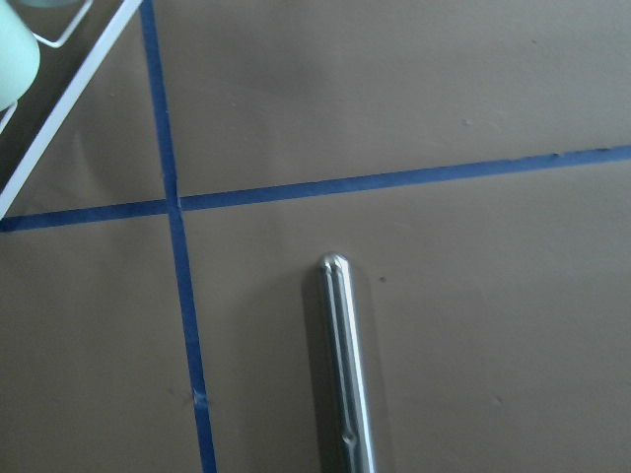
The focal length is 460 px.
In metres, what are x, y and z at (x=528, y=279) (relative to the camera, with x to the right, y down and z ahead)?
(0.147, 0.028, 0.316)

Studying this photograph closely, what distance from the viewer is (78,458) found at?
0.317 meters

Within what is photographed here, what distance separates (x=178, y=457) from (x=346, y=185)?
221mm

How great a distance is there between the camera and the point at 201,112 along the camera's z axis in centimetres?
31.2

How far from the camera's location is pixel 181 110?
31.1 centimetres

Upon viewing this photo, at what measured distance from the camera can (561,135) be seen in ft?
1.028

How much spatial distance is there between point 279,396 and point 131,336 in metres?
0.110

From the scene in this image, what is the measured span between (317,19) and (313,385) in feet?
0.822

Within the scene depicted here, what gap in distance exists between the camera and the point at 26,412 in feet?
1.037

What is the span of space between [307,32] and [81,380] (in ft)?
0.935

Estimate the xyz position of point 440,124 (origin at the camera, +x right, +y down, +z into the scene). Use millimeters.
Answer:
(85, -78, 313)

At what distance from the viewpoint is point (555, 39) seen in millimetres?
311

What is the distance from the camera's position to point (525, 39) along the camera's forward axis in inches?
12.26

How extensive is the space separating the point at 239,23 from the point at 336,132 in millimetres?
99

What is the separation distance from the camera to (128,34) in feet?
1.014

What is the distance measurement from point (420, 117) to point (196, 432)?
266 mm

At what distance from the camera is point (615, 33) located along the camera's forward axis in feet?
1.022

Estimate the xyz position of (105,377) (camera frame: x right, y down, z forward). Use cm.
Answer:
(-14.6, 9.6, 31.6)
